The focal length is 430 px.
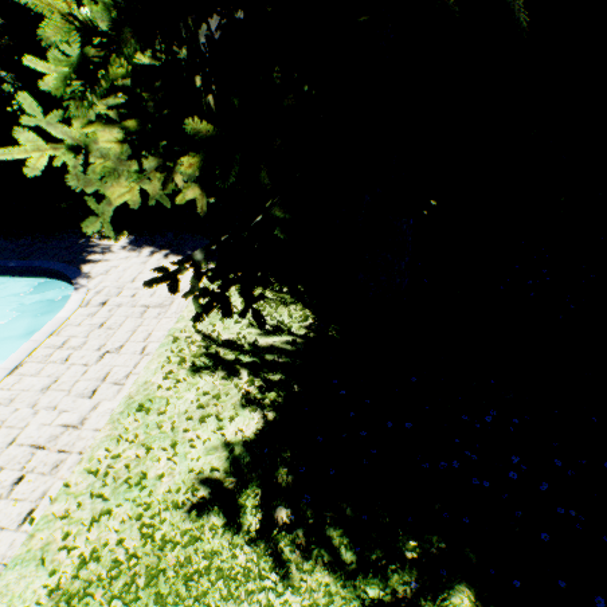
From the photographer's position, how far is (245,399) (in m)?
6.34

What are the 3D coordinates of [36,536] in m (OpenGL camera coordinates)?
(-3.06, -2.67, -4.58)

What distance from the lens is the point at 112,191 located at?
6153 millimetres

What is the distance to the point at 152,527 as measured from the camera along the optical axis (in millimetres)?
4657

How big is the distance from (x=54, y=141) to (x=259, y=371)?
16.4 m

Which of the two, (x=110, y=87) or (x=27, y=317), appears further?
(x=27, y=317)

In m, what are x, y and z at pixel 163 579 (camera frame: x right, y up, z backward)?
(-1.45, -2.84, -4.18)

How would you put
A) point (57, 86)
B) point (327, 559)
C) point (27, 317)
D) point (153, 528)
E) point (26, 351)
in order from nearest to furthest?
point (327, 559), point (153, 528), point (57, 86), point (26, 351), point (27, 317)

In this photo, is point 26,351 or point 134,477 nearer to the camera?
point 134,477

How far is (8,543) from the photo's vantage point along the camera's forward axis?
451cm

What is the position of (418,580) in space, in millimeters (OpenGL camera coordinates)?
(1093, -2702, -4120)

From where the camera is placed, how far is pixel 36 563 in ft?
14.2

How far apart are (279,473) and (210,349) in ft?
9.67

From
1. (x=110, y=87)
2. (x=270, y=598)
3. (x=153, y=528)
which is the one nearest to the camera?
(x=270, y=598)

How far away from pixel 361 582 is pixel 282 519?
1.03 m

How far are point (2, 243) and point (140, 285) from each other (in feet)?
20.2

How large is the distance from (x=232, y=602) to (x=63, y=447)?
10.7 feet

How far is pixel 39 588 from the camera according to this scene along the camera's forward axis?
13.5 ft

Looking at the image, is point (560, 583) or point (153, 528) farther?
point (153, 528)

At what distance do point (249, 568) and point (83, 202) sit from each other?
15.1 meters

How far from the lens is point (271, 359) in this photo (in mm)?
7188

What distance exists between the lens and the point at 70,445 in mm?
5720

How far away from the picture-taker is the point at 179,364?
7.15 m
